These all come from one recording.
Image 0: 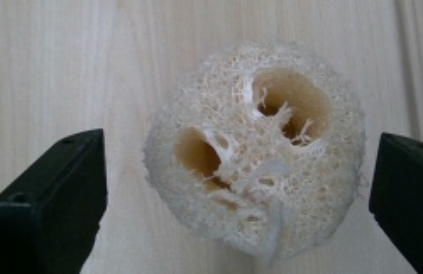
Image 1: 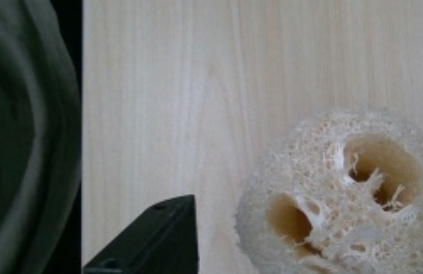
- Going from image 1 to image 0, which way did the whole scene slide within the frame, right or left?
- Left
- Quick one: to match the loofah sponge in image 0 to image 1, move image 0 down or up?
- Down
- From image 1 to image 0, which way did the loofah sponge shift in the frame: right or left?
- Left
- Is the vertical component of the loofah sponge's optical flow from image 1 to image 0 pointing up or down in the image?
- Up
